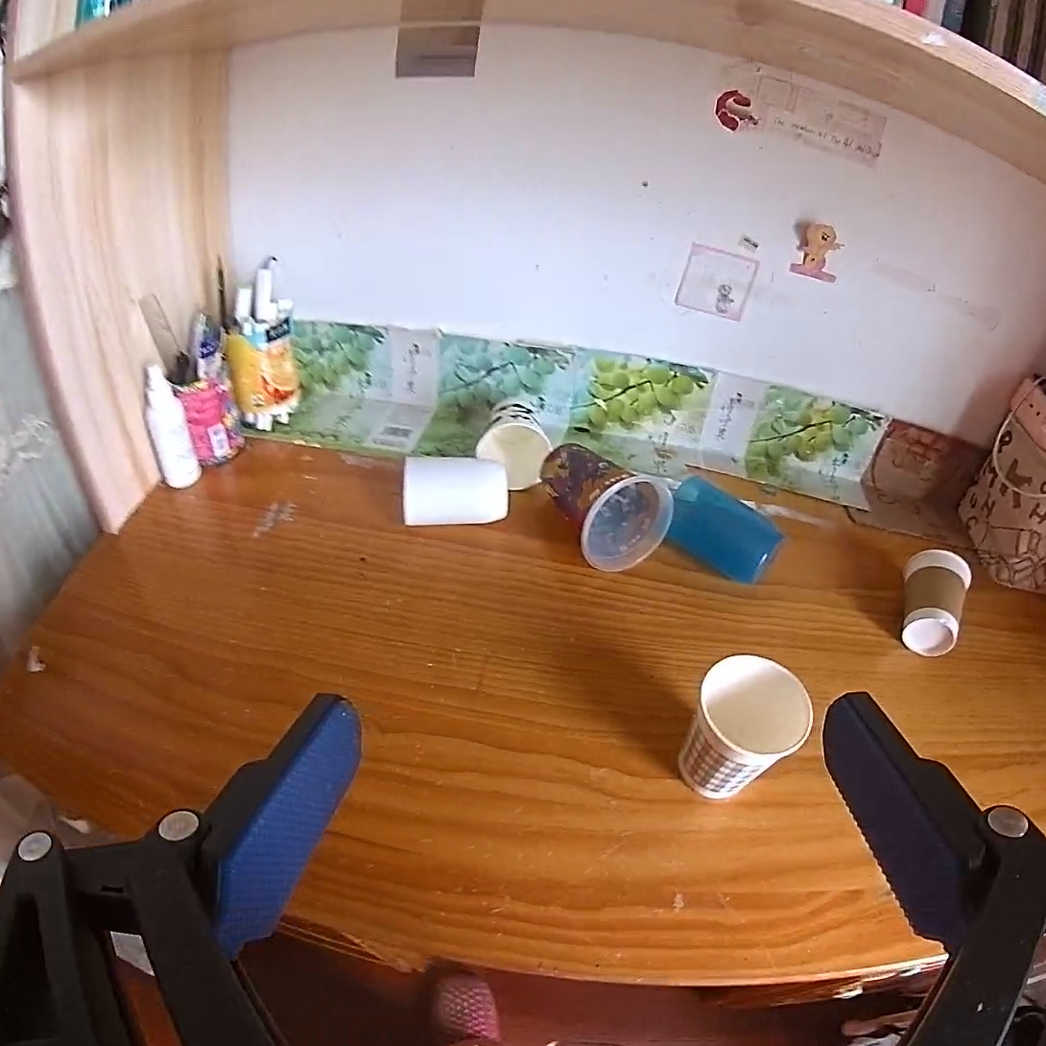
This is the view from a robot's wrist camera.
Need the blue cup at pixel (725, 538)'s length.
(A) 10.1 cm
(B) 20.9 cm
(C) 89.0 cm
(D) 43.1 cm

(A)

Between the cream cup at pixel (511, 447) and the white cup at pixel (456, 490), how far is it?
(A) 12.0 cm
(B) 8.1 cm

(B)

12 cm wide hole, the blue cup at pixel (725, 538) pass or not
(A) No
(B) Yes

(B)

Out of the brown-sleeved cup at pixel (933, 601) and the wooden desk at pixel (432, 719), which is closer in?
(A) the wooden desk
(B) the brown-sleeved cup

(A)

